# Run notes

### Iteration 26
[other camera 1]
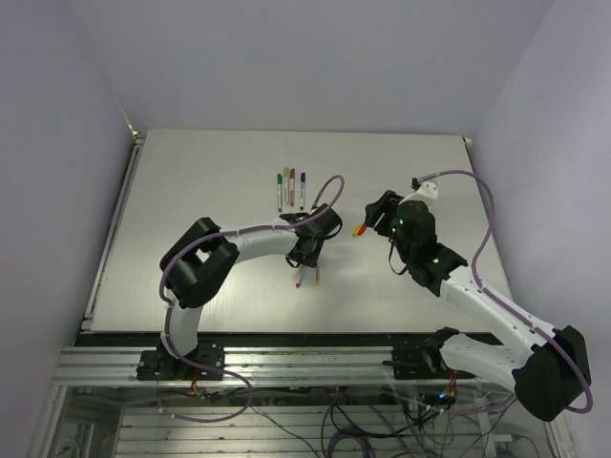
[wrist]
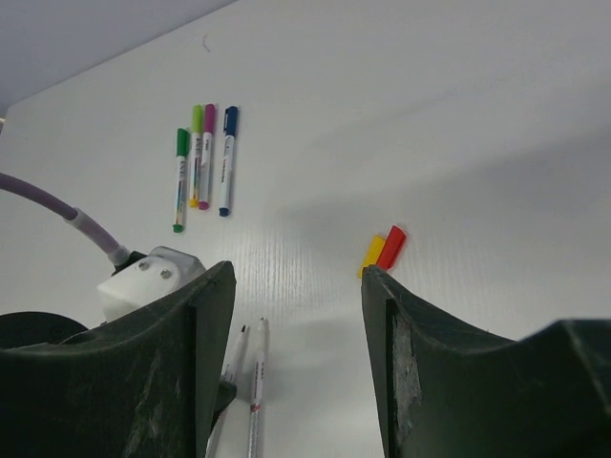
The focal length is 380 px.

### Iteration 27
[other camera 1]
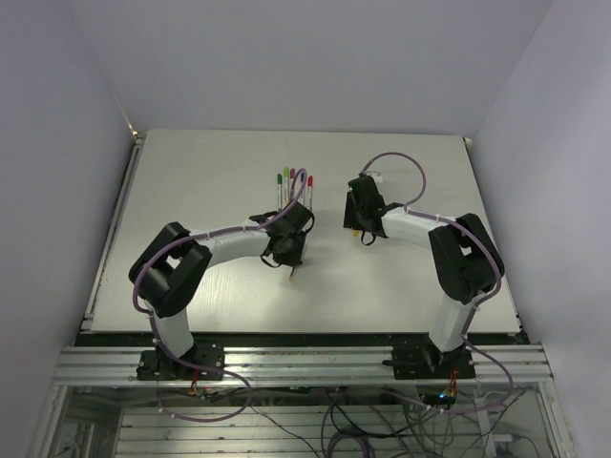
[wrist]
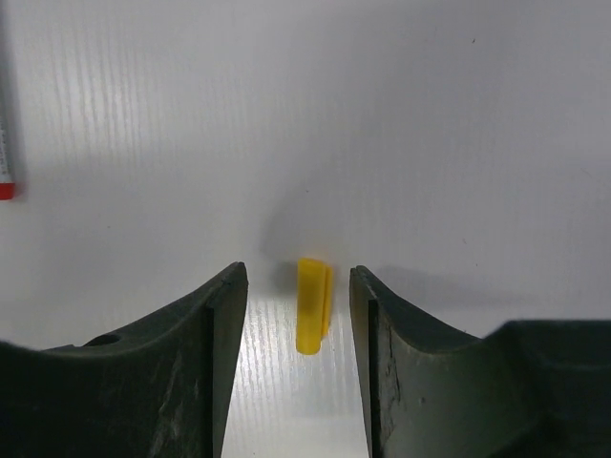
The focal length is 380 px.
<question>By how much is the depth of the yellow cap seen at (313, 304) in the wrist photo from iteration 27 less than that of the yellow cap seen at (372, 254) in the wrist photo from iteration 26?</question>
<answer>16.9 centimetres</answer>
